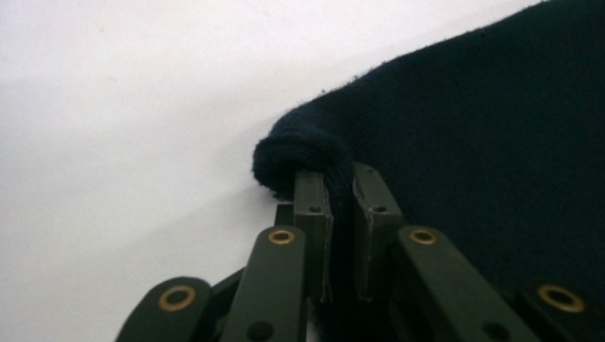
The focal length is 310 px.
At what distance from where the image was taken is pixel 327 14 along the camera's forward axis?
0.176 metres

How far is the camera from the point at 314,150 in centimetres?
9.1

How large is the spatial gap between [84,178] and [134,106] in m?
0.036

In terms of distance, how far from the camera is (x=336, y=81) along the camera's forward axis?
149 mm

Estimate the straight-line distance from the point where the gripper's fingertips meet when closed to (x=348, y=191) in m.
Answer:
0.025

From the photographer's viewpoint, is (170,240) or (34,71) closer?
(170,240)

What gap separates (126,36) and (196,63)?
0.039 m

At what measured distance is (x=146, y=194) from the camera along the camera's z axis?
0.355 ft

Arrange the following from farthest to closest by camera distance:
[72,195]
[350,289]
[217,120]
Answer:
1. [217,120]
2. [72,195]
3. [350,289]

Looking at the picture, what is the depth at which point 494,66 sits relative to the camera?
0.150 metres

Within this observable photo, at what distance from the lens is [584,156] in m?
0.126

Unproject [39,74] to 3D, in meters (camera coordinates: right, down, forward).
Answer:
(-0.112, -0.041, 0.130)

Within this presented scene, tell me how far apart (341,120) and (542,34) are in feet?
0.469

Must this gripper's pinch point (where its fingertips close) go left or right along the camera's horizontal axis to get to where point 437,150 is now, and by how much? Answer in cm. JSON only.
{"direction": "right", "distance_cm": 4.1}

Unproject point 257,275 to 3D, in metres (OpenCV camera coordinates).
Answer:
(-0.009, 0.020, 0.058)

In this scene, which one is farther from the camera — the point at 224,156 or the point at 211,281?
the point at 224,156

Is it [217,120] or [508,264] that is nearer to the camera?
[508,264]

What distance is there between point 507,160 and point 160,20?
0.173 meters

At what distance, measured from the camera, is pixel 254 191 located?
111 mm

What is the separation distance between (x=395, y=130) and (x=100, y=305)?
0.364ft

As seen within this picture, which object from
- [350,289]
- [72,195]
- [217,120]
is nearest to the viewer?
[350,289]

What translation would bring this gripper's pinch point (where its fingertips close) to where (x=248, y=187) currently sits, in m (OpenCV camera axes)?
(-0.029, -0.001, 0.000)

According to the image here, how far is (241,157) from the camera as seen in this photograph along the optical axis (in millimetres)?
121

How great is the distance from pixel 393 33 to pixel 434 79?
5.5cm

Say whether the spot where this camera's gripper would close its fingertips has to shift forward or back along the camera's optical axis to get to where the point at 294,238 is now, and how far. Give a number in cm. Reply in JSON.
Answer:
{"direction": "back", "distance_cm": 4.6}

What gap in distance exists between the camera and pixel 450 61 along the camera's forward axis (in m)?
0.140

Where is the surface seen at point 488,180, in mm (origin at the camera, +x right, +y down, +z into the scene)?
(67, 3, 111)
